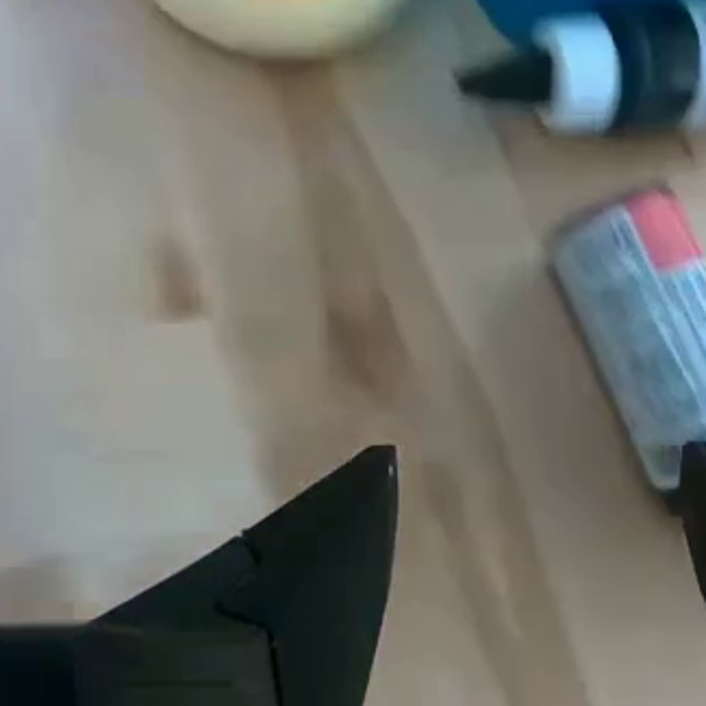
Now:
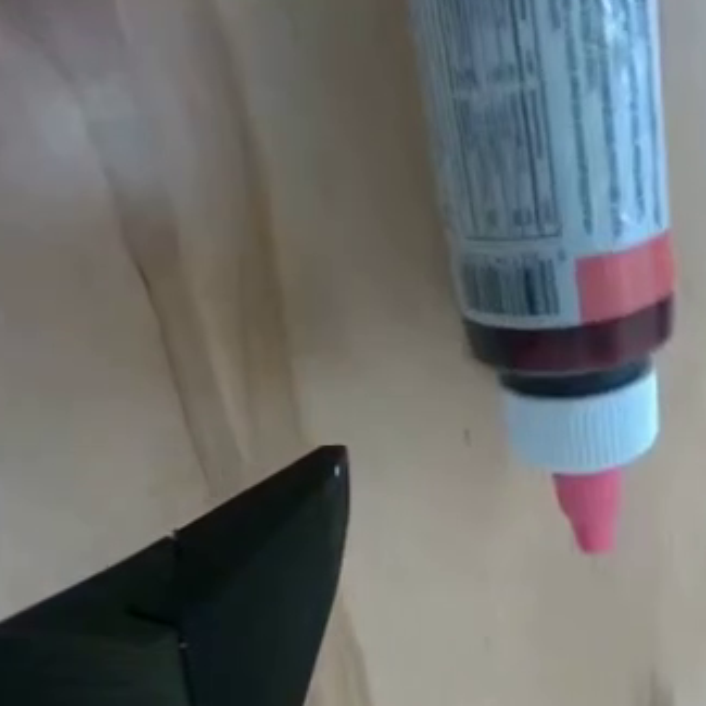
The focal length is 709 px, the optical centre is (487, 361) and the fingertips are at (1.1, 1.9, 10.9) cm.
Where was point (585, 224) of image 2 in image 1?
out of view
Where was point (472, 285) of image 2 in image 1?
[661, 461]
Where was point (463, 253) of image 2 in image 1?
[649, 440]
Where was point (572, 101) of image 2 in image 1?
[694, 335]
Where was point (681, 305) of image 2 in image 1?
out of view
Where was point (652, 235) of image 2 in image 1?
out of view
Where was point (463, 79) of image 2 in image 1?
[631, 338]
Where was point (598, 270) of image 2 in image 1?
out of view
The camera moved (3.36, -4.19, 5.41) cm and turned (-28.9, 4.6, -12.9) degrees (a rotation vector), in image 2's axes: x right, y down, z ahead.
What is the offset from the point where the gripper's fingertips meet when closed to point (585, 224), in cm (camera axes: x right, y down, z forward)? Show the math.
Match in image 1: out of view, so can't triangulate
Estimated depth ≈ 9.9 cm
Right of the camera = (x − centre x) × depth / focal length = (585 − 487) × 9.9 / 709 = 1.4 cm
Down from the camera = (y − centre y) × depth / focal length = (224 − 361) × 9.9 / 709 = -1.9 cm
Offset = (right, down, depth) − fingertips = (1.4, -1.9, 9.9) − (1.1, 1.9, 10.9) = (0.3, -3.8, -1.0) cm
Between the fingers? no
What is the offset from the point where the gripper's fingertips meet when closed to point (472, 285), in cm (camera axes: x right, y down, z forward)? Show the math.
Match in image 1: (661, 461)
Lens distortion: small
Without the rotation = (661, 461) rotated by (28.9, -4.6, 12.9) degrees = (622, 128)
Shift in y = 128 − 285 = -157 px
Pixels from centre = 128 − 361 = -233 px
Depth = (focal length × move down − pixels from centre × move ahead) / shift = (709 × (-4.19) − (-233) × 5.41) / (-157) = (-2970.71 − (-1260.53)) / (-157) = -1710.18 / (-157) = 10.9 cm
Right of the camera = (x − centre x) × depth / focal length = (472 − 487) × 10.9 / 709 = -0.2 cm
Down from the camera = (y − centre y) × depth / focal length = (285 − 361) × 10.9 / 709 = -1.2 cm
Offset = (right, down, depth) − fingertips = (-0.2, -1.2, 10.9) − (1.1, 1.9, 10.9) = (-1.3, -3.1, 0.0) cm
Between the fingers? no
